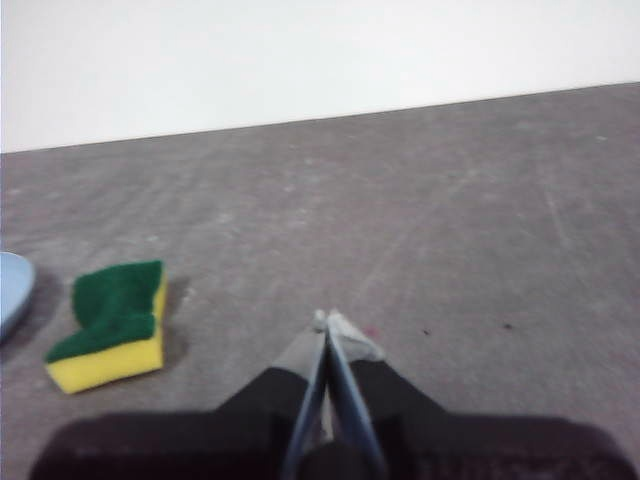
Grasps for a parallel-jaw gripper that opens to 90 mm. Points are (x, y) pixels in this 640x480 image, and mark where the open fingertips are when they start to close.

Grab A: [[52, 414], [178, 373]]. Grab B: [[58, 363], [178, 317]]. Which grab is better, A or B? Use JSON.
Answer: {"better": "B", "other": "slips"}

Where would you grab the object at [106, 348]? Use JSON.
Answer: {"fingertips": [[46, 384], [183, 350]]}

